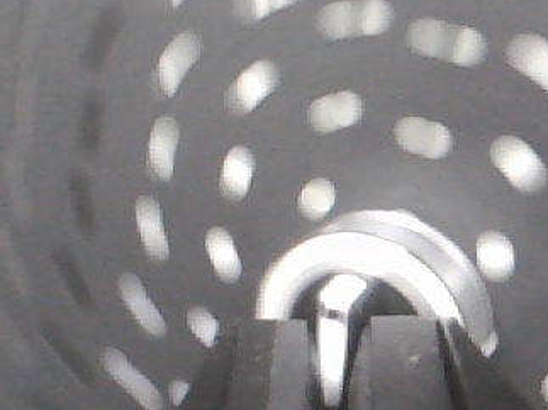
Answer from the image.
Give me the range from the camera to the spot at (192, 116). Use centimetres. Reply in plain English.
The range from the camera to the spot at (192, 116) is 14.7 cm.
Give me the range from the camera to the spot at (545, 46). Use centimetres. Reply in plain English.
The distance between the camera and the spot at (545, 46) comes out to 12.0 cm.
Which object, the spot at (418, 251) or the spot at (267, 239), has more distance to the camera? Reply in plain English.
In terms of distance to the camera, between the spot at (418, 251) and the spot at (267, 239) the larger belongs to the spot at (267, 239).
Find the depth of the spot at (253, 116). Use centimetres. Reply in plain English.
The distance between the camera and the spot at (253, 116) comes out to 14.4 cm.
